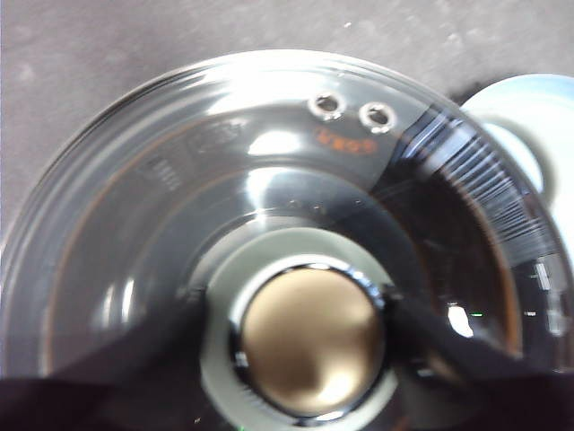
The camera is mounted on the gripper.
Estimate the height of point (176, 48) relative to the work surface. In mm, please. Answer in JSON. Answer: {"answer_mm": 0}
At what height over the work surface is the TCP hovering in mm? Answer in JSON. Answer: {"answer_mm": 168}
